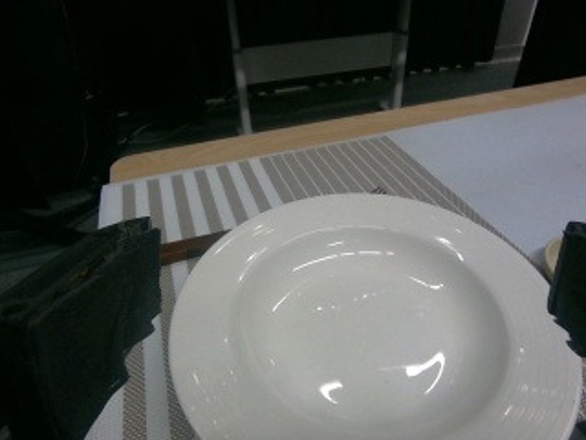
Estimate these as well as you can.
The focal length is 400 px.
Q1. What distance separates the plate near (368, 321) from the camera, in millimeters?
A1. 244

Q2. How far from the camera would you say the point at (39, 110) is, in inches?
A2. 47.6

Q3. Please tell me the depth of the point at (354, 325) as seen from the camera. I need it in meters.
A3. 0.242

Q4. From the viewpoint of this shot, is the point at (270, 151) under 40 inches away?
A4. Yep

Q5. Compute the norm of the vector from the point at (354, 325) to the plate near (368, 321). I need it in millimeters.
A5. 10

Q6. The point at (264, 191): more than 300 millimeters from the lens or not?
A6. Yep

